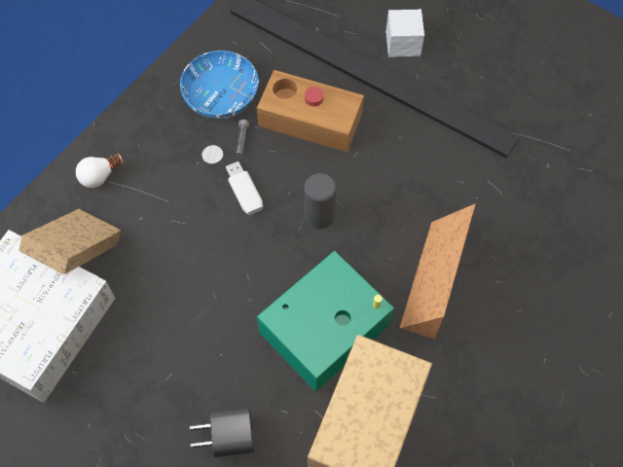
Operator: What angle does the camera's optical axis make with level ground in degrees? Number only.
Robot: 64
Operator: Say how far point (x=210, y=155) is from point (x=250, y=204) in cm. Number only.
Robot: 6.3
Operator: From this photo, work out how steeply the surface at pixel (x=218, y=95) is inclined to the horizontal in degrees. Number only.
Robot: 0
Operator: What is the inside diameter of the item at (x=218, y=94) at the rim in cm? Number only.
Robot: 6.6
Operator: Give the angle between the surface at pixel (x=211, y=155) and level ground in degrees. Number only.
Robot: 0
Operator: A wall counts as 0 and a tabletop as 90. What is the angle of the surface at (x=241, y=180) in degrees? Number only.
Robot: 90
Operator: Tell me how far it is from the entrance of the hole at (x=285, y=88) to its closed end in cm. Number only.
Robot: 1.5
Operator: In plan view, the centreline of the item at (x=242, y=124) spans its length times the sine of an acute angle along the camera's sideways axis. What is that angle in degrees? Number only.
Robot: 5
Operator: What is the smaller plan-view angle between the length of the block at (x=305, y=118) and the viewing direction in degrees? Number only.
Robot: 71
